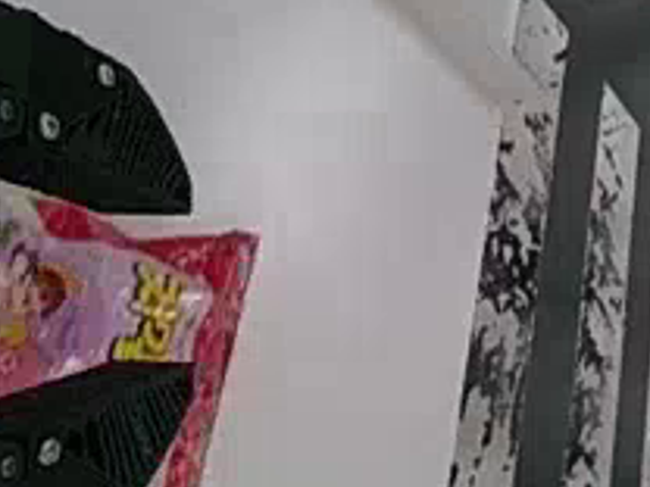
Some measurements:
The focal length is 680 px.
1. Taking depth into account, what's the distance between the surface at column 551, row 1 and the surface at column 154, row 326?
2.42m
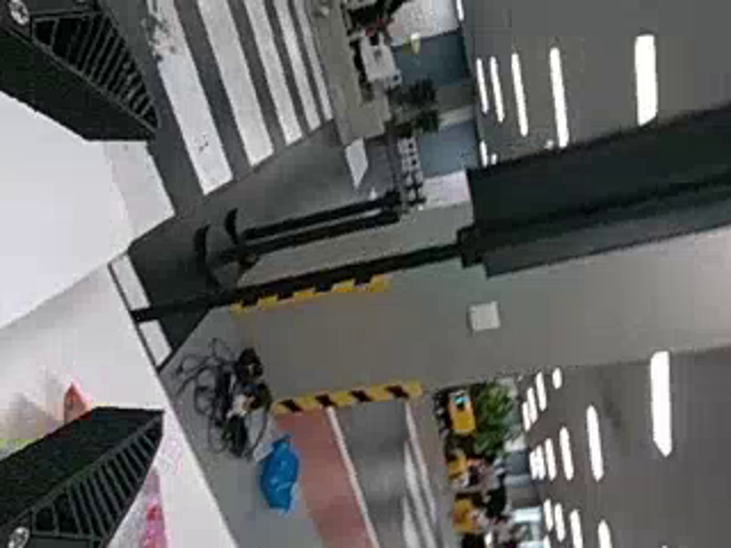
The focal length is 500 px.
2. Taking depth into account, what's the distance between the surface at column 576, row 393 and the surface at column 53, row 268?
9.16m
